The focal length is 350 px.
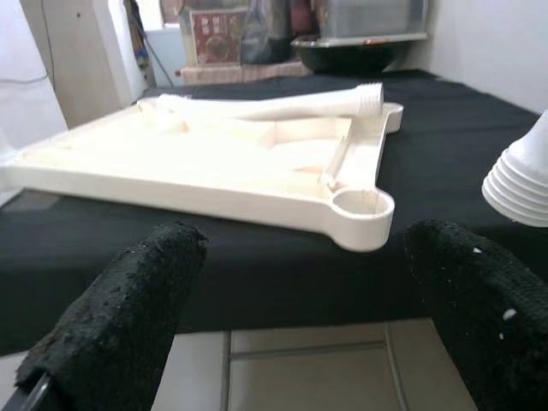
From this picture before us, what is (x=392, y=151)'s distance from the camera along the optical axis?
0.463 m

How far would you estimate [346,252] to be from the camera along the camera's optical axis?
304 millimetres

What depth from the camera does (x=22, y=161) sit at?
0.425 metres

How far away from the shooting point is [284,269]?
31.0cm

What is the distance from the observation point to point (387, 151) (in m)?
0.464

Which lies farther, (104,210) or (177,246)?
(104,210)

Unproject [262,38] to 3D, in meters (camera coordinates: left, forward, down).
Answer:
(0.050, 1.210, -0.581)

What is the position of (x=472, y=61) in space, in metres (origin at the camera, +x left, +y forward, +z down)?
(-0.428, 0.755, -0.314)

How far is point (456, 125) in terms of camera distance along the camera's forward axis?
21.40 inches

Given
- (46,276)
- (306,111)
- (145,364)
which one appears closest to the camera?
(145,364)

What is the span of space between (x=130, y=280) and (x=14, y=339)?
373 millimetres

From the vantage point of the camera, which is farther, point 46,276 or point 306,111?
point 306,111

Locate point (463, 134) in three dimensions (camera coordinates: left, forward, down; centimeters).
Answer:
(-27.3, 50.4, -10.2)

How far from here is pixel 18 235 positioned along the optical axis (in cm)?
33.8

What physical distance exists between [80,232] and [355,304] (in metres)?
0.274

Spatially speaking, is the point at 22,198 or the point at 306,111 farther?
the point at 306,111

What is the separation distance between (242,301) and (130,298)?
27.4cm

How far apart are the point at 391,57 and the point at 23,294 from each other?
3.202ft

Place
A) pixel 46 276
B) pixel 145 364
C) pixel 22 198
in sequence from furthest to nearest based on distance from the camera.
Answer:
pixel 22 198
pixel 46 276
pixel 145 364

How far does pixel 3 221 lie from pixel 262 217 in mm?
273

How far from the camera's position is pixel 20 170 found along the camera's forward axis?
0.421 metres

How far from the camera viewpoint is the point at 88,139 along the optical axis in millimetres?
509

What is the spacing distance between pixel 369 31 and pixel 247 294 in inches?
33.25
